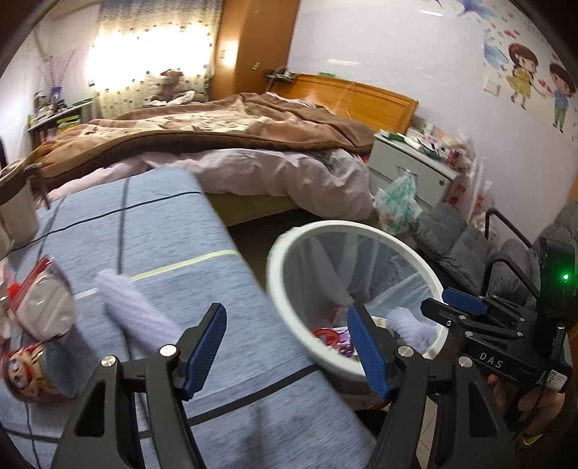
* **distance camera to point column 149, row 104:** 1657 millimetres
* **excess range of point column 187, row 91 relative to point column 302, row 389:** 1737 millimetres
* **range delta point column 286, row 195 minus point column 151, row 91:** -912 millimetres
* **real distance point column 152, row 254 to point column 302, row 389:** 213 millimetres
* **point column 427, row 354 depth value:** 179 millimetres
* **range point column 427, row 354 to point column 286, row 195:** 683 millimetres
